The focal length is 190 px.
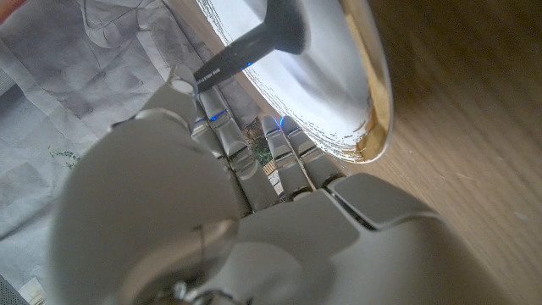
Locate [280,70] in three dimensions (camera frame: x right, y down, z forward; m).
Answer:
(0.016, -0.091, 0.217)

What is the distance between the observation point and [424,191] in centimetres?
15.5

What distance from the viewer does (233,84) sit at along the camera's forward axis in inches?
21.23

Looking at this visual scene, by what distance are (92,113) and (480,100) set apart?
74.0cm

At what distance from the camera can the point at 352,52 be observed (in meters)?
0.105

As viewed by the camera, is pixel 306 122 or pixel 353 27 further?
pixel 306 122

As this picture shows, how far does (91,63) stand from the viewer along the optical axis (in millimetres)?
516

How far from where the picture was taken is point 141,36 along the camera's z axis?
0.516m

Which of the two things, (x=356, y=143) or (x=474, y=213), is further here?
(x=356, y=143)

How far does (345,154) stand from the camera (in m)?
0.213

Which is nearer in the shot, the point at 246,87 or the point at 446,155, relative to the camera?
the point at 446,155

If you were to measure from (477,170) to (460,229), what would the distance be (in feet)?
0.278

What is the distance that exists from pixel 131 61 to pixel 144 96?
0.087 m

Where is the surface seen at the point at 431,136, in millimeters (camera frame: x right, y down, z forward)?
(94, -11, 109)

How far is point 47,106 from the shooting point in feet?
1.677

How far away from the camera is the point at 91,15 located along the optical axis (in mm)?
508

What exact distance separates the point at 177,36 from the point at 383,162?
1.927 ft

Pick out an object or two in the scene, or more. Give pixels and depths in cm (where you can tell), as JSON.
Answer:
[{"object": "plate", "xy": [340, 93], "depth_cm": 15.0}, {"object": "brush", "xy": [253, 47]}]
